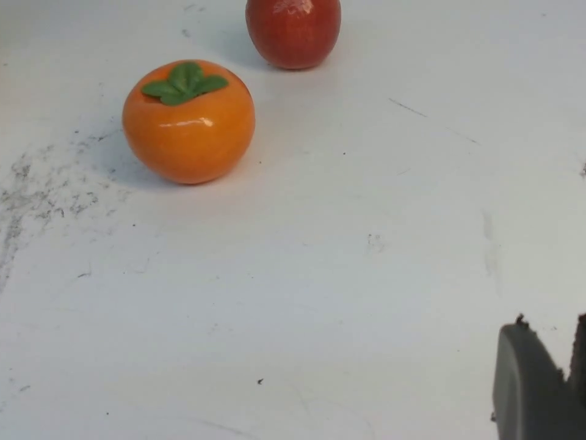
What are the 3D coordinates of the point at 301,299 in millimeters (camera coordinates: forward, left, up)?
(289, -4, -42)

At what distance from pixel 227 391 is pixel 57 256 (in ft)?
0.47

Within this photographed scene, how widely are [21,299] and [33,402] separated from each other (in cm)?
7.0

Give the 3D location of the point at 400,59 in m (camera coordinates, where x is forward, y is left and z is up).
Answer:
(0.485, -0.094, 0.141)

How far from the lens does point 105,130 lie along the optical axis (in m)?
0.44

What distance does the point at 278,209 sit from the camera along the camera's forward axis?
346mm

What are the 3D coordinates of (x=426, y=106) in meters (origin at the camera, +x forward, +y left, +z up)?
(0.423, -0.103, 0.088)

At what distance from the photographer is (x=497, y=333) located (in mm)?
260

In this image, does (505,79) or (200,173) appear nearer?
(200,173)

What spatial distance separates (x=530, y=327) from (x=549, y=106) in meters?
0.21

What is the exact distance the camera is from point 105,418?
24.9cm

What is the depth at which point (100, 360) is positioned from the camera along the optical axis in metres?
0.27

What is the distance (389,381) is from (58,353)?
0.527 feet

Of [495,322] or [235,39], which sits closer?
[495,322]

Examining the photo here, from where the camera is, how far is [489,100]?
42.1 centimetres

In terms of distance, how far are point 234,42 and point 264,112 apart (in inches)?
5.43

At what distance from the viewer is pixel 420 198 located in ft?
1.12

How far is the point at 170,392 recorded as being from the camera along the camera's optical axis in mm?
256

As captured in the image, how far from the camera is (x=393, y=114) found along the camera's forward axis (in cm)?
41.8

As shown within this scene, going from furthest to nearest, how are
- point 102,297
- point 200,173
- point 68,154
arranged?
point 68,154 → point 200,173 → point 102,297

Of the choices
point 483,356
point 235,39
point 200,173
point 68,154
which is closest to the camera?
point 483,356

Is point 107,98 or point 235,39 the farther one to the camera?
point 235,39

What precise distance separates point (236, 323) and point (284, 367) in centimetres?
3.7
